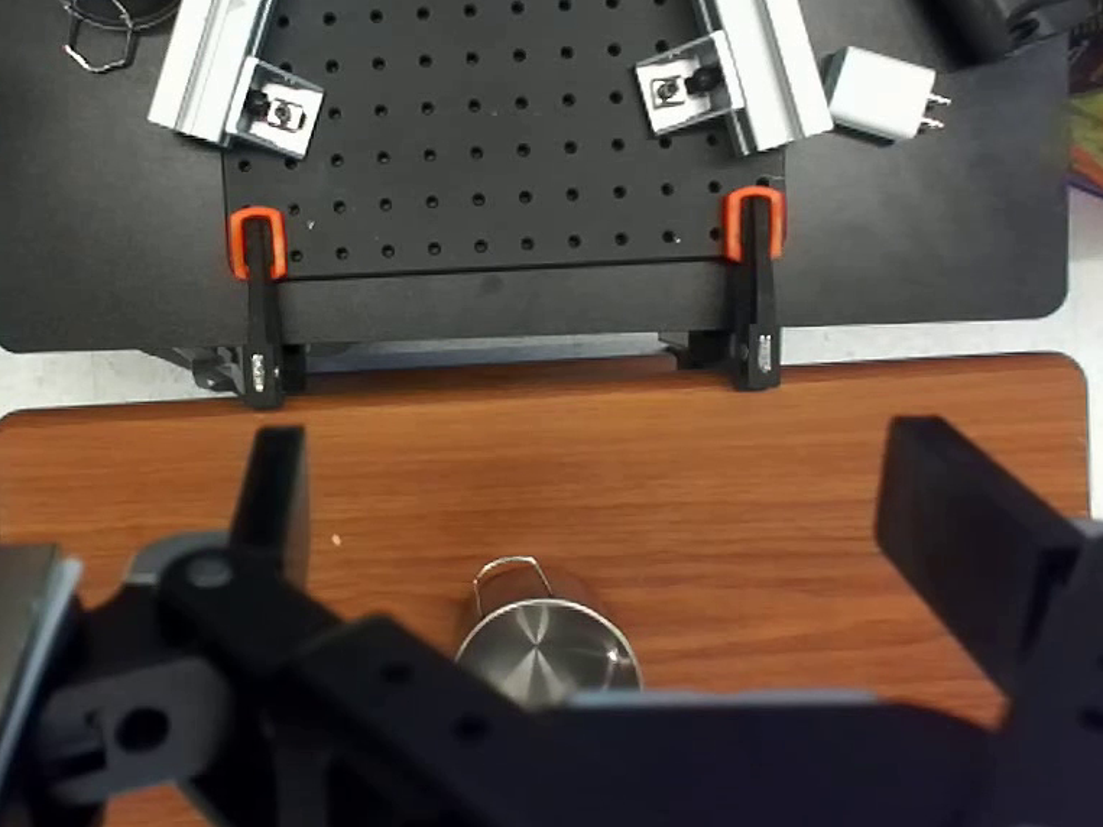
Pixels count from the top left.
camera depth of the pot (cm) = 57.3
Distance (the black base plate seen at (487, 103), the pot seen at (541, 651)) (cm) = 29.9
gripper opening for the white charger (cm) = 5.5
